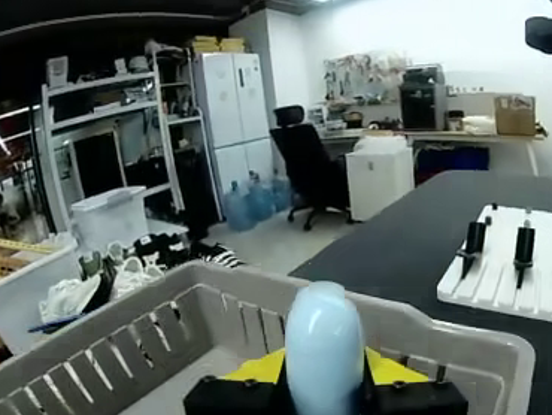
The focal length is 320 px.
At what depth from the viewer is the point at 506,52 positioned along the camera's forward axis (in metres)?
2.182

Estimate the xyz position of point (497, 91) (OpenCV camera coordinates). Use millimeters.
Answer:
(2088, -1202, 2369)

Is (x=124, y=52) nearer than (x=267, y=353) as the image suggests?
No

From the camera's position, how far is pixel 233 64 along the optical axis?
3383mm

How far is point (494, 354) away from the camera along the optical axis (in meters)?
0.099

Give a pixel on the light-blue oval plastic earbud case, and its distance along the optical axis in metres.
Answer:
(321, 335), 0.077 metres

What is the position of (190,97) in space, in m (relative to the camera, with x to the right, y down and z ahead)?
(-0.982, -1.213, 3.276)

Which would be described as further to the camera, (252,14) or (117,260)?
(252,14)

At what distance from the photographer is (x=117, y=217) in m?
1.182

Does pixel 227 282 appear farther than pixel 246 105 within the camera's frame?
No

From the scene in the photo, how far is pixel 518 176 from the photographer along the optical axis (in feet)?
2.094

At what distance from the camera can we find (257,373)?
8.4 cm

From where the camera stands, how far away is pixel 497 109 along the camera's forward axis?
200.1 cm

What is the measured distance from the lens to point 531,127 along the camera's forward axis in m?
1.845

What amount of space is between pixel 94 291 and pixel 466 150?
297.3cm

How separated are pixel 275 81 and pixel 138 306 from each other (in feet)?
12.613

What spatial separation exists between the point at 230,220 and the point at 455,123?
2378mm

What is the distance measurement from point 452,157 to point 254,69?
2481mm
